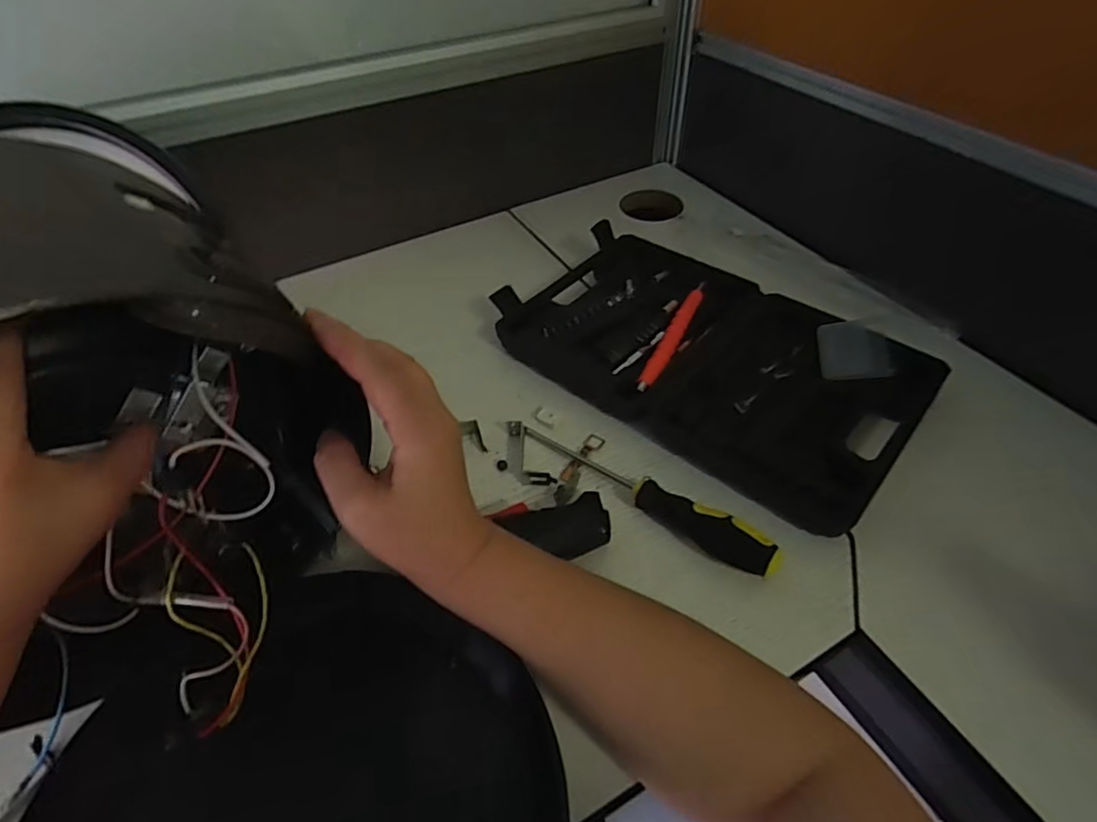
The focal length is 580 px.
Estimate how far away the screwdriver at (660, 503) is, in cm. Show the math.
Edges: (524, 425), (771, 566)
Real span across the line of sight ≈ 20.8 cm
Span in the image = √((771 − 524)² + (566 − 425)²) = 284 px
Distance = focal length × real span ÷ span in the image = 580 × 20.8 ÷ 284 = 42.5 cm
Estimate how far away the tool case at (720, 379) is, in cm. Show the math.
Edges: (494, 292), (865, 512)
Real span across the line of sight ≈ 38.6 cm
Span in the image = √((865 − 494)² + (512 − 292)²) = 431 px
Distance = focal length × real span ÷ span in the image = 580 × 38.6 ÷ 431 = 51.9 cm
